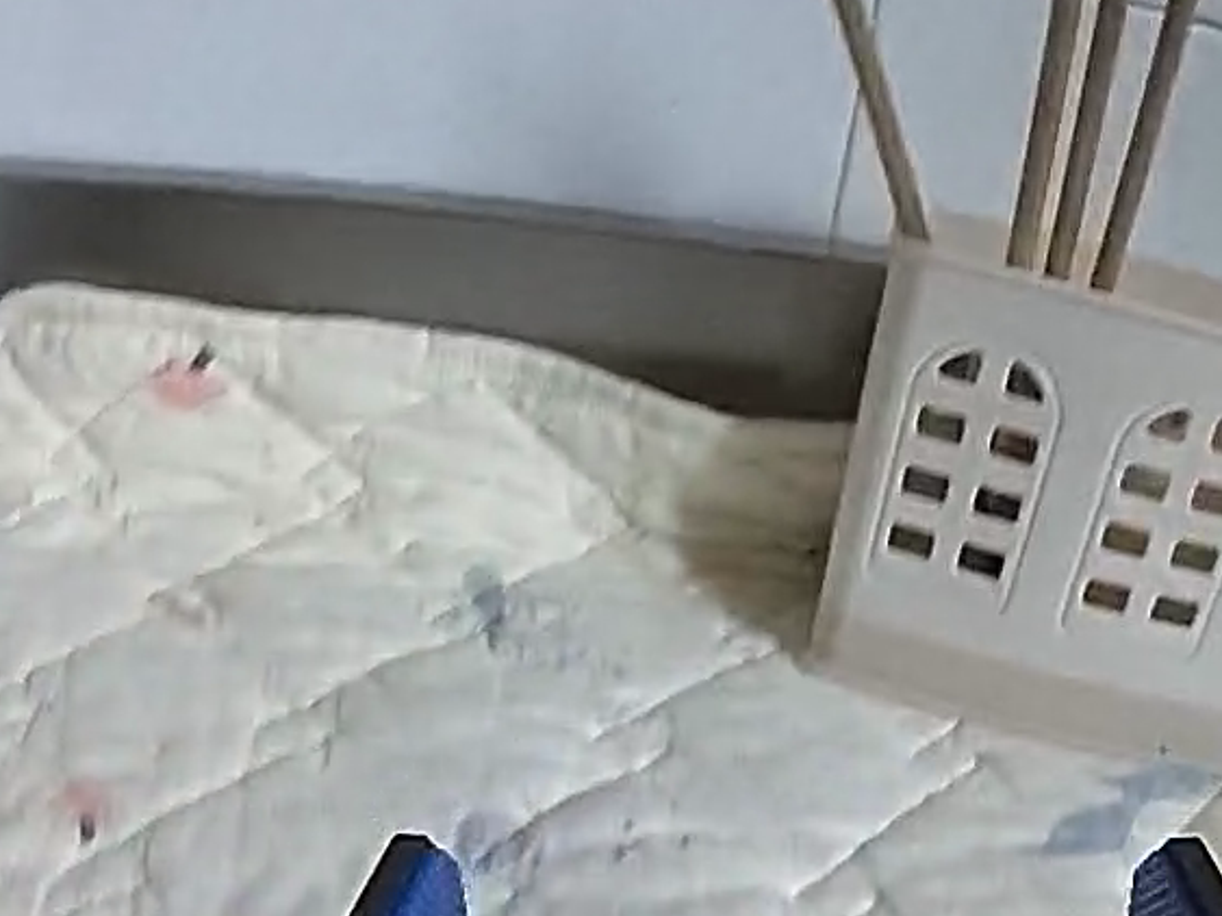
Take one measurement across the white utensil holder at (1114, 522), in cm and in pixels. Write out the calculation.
Real span ≈ 15.5 cm
Edges: (1102, 746), (1198, 276)
Span in pixels = √((1198 - 1102)² + (746 - 276)²) = 480 px
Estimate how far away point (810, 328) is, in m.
0.468
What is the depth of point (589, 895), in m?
0.316
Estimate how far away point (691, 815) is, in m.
0.351
